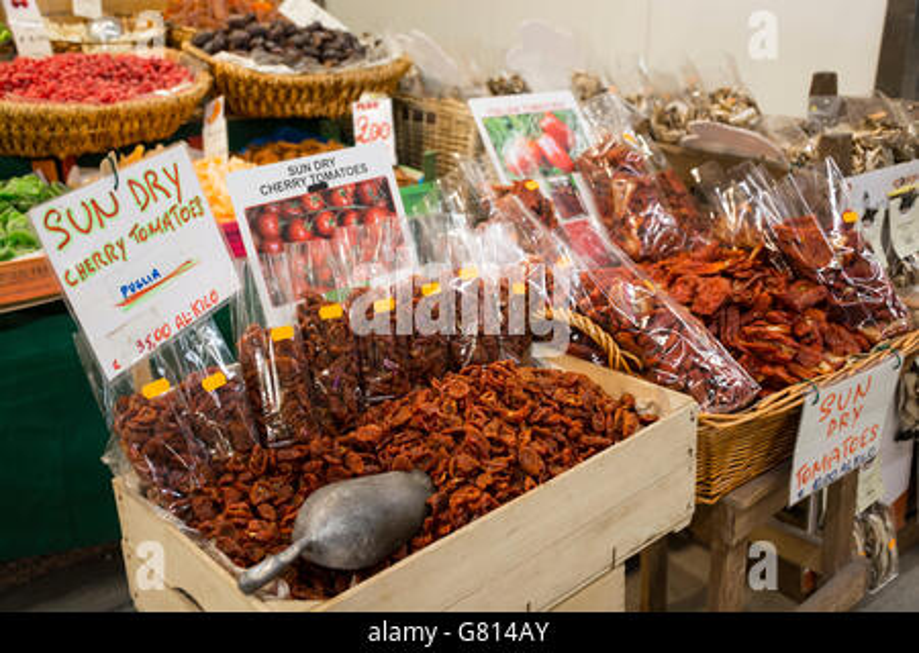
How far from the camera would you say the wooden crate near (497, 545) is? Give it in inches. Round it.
52 in.

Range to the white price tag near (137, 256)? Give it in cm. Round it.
146 cm.

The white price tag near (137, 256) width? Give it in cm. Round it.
22 cm.

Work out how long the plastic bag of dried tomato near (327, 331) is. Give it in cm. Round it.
22 cm.

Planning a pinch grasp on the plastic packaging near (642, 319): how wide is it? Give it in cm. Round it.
12 cm.

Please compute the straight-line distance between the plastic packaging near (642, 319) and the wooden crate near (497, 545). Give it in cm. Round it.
44 cm.

